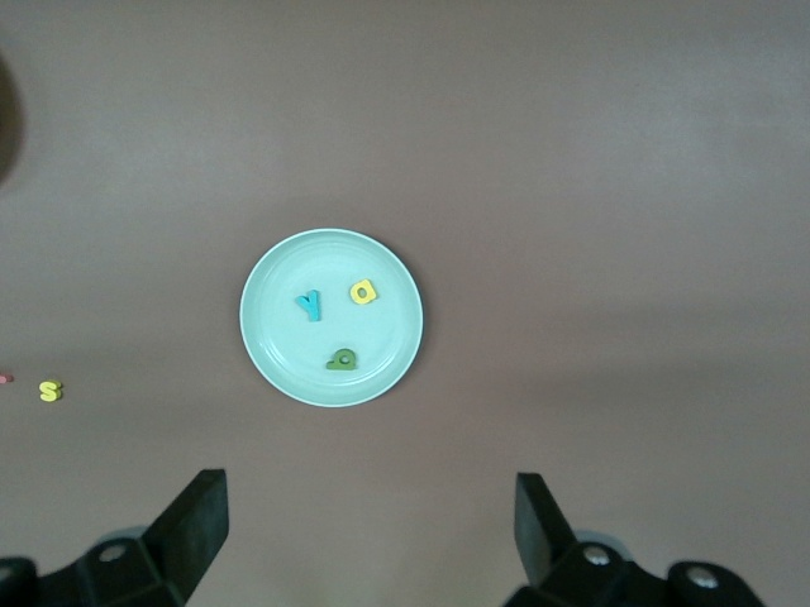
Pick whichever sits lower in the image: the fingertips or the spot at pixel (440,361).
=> In the image, the fingertips appear lower than the spot at pixel (440,361).
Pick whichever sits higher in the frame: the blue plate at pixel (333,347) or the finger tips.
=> The blue plate at pixel (333,347) is higher in the frame.
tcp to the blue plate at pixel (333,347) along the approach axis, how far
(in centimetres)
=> About 39.3 cm along the axis.
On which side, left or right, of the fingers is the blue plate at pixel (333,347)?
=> Left, judging by the image.
